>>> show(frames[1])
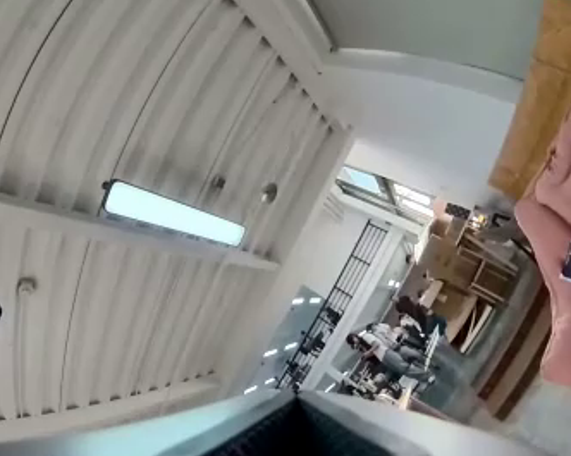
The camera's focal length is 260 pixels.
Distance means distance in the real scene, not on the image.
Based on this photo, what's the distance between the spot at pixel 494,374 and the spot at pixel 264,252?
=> 7.6 feet.
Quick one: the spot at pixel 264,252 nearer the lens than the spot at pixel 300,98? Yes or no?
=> No.
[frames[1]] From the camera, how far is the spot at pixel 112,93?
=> 3.9 feet.
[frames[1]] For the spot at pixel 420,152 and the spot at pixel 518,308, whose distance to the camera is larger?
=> The spot at pixel 420,152.
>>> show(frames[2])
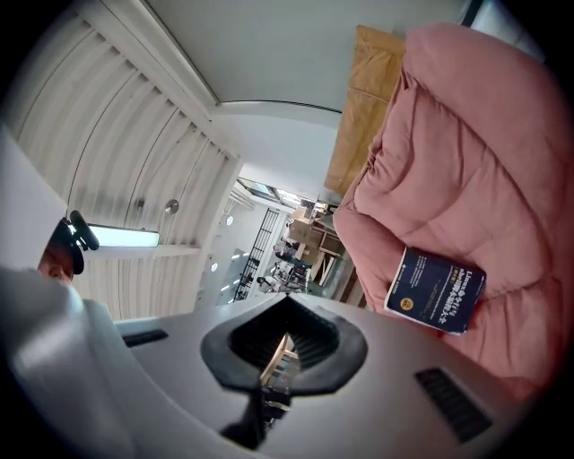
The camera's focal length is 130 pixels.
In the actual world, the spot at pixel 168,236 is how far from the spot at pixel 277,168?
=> 6.1 feet.
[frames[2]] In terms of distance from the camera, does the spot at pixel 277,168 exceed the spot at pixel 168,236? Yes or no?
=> Yes.
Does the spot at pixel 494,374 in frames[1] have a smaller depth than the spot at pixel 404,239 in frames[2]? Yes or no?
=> No.
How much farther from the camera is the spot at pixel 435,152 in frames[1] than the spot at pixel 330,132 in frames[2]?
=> 3.9 feet.
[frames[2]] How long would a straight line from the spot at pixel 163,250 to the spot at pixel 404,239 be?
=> 6.9 feet.
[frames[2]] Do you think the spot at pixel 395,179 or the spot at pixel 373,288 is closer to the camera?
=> The spot at pixel 395,179.
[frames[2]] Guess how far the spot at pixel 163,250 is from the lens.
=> 4.3 feet.
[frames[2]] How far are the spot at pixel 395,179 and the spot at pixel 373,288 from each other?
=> 0.9 feet.
